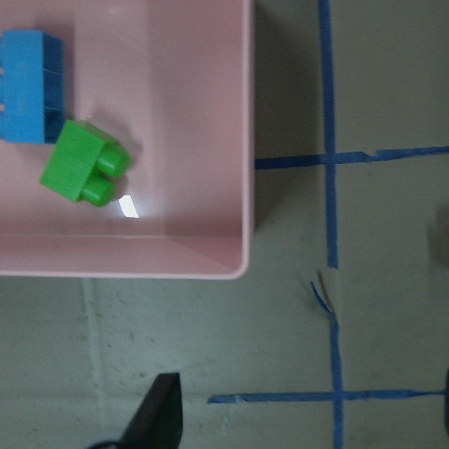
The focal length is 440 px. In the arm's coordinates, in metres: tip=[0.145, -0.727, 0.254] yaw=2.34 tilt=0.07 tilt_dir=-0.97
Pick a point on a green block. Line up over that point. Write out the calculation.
Green block: pixel (86, 154)
Going straight down, the gripper lands at: (310, 257)
Offset right in the picture ≈ -0.193 m
Offset up in the picture ≈ 0.100 m
Picture right, in the arm's axes = (cos(yaw), sin(yaw)) = (cos(2.34), sin(2.34)) = (-0.696, 0.718)
Picture up, in the arm's axes = (-sin(yaw), cos(yaw)) = (-0.718, -0.696)
Move = offset right × picture right + offset up × picture up = -0.193 × (-0.696, 0.718) + 0.100 × (-0.718, -0.696) = (0.063, -0.208) m
Target = tip + move = (0.145, -0.727) + (0.063, -0.208) = (0.208, -0.935) m
Length of the move = √(0.063² + (-0.208)²) = 0.217 m
Lined up already (within 0.02 m)? 0.217 ≥ 0.02, so no
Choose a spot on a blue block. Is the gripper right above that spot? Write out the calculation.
Blue block: pixel (28, 88)
Going straight down, the gripper lands at: (310, 257)
Offset right in the picture ≈ -0.238 m
Offset up in the picture ≈ 0.158 m
Picture right, in the arm's axes = (cos(yaw), sin(yaw)) = (cos(2.34), sin(2.34)) = (-0.696, 0.718)
Picture up, in the arm's axes = (-sin(yaw), cos(yaw)) = (-0.718, -0.696)
Move = offset right × picture right + offset up × picture up = -0.238 × (-0.696, 0.718) + 0.158 × (-0.718, -0.696) = (0.052, -0.281) m
Target = tip + move = (0.145, -0.727) + (0.052, -0.281) = (0.197, -1.008) m
Length of the move = √(0.052² + (-0.281)²) = 0.286 m
Lined up (within 0.02 m)? 0.286 ≥ 0.02, so no
